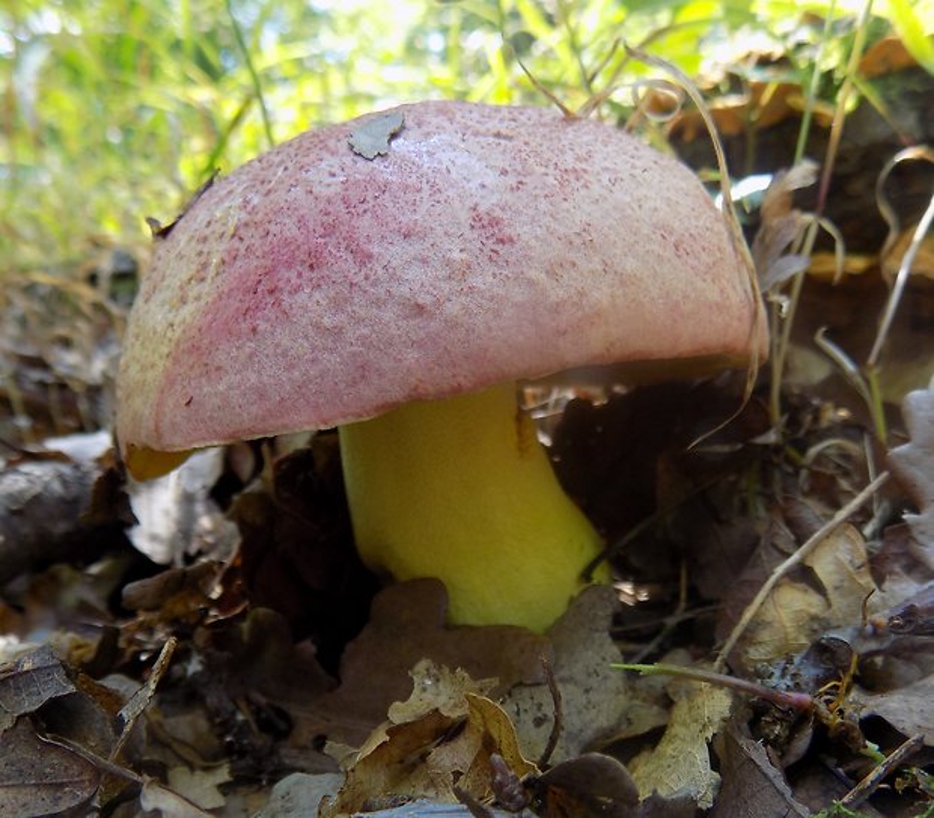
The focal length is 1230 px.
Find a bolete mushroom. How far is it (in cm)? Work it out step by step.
Position in the image: (430, 324)
Endpoints: (122, 374), (746, 274)
Size in the image = √((746 - 122)² + (374 - 274)²) = 632 px
True size ≈ 9.5 cm
Depth = focal length · true size / size in the image = 1230 · 9.5 / 632 = 18.5 cm
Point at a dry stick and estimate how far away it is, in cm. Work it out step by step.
Position in the image: (794, 564)
Endpoints: (714, 669), (883, 472)
Size in the image = √((883 - 714)² + (669 - 472)²) = 260 px
True size ≈ 4.3 cm
Depth = focal length · true size / size in the image = 1230 · 4.3 / 260 = 20.3 cm
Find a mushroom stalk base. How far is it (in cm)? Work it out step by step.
Position in the image: (467, 508)
Endpoints: (365, 421), (573, 595)
Size in the image = √((573 - 365)² + (595 - 421)²) = 271 px
True size ≈ 4.8 cm
Depth = focal length · true size / size in the image = 1230 · 4.8 / 271 = 21.8 cm
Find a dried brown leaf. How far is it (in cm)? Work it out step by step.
Position in the image: (401, 650)
Endpoints: (299, 716), (524, 628)
Size in the image = √((524 - 299)² + (716 - 628)²) = 242 px
True size ≈ 4.1 cm
Depth = focal length · true size / size in the image = 1230 · 4.1 / 242 = 20.8 cm
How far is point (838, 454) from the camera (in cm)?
24.5
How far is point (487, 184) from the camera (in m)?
0.184
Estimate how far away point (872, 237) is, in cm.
26.9
